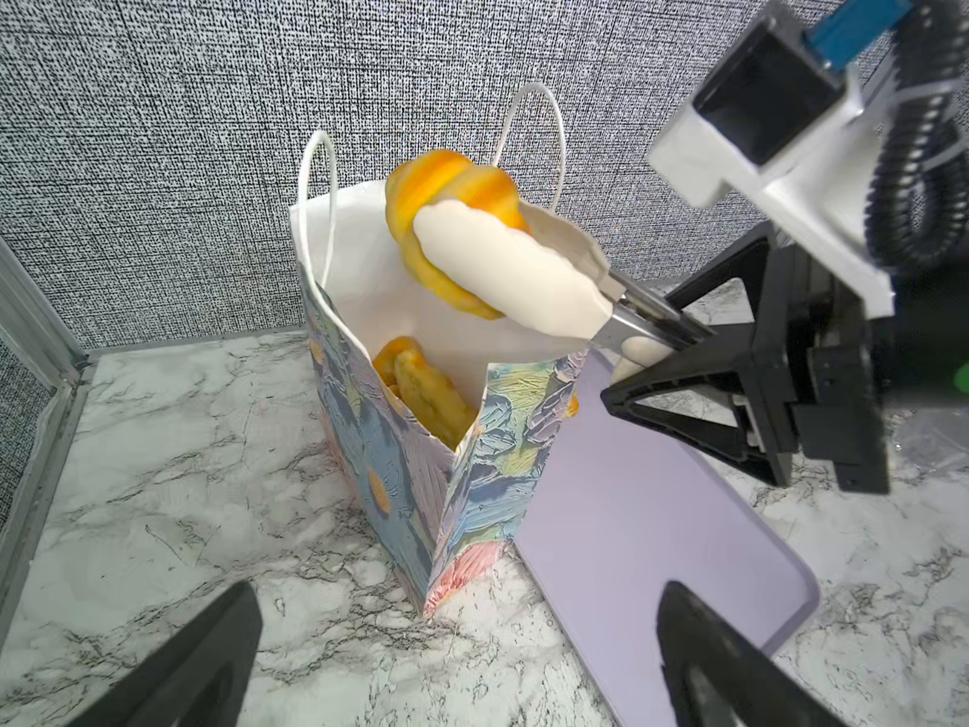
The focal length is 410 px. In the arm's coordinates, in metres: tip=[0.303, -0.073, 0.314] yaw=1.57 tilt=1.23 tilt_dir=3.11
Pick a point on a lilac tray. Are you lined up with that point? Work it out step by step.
Lilac tray: at (636, 518)
Where the gripper would land, going straight down: below the image
Gap right in the image ≈ 0.237 m
Gap up in the image ≈ 0.171 m
Image right, in the arm's axes = (cos(yaw), sin(yaw)) = (cos(1.57), sin(1.57)) = (0.001, 1.000)
Image up, in the arm's axes = (-sin(yaw), cos(yaw)) = (-1.000, 0.001)
Move = gap right · image right + gap up · image up = 0.237 · (0.001, 1.000) + 0.171 · (-1.000, 0.001) = (-0.171, 0.237) m
Target = tip + move = (0.303, -0.073) + (-0.171, 0.237) = (0.132, 0.164) m
Length of the move = √((-0.171)² + 0.237²) = 0.292 m
Lined up (within 0.02 m)? 0.292 ≥ 0.02, so no
